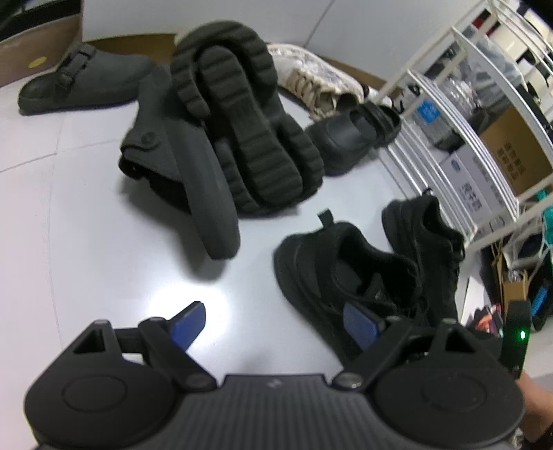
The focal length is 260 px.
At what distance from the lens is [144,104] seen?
0.247 metres

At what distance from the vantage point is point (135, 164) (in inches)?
9.94

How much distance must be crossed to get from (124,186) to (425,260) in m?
0.470

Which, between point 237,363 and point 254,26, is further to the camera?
point 254,26

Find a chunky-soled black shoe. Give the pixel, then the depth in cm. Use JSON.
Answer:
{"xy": [242, 121], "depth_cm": 24.5}

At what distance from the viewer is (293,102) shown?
51.3 centimetres

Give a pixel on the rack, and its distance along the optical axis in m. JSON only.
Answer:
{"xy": [457, 116], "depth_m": 0.462}

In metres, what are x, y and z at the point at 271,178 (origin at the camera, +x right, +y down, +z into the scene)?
(-0.004, -0.076, 0.291)

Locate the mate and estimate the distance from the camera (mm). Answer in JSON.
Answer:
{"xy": [425, 235], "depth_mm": 368}

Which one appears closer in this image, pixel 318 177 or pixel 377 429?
pixel 377 429

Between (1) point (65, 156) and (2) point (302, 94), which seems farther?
(2) point (302, 94)

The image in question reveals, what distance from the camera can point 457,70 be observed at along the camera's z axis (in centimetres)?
57.5

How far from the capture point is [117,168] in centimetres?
29.5

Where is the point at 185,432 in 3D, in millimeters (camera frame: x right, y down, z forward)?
(-19, 39, 40)

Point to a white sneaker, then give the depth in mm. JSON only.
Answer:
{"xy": [311, 76], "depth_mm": 459}

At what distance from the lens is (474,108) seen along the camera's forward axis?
60.8cm

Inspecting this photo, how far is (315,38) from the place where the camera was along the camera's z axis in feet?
1.472

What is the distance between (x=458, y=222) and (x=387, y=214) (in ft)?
1.173

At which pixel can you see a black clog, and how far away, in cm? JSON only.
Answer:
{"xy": [349, 135], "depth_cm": 40.6}

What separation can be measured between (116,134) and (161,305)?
0.270 metres

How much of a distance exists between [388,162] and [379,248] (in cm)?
27.1

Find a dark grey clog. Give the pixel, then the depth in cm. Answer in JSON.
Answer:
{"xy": [187, 166], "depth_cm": 22.0}

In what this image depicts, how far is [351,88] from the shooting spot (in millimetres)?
485
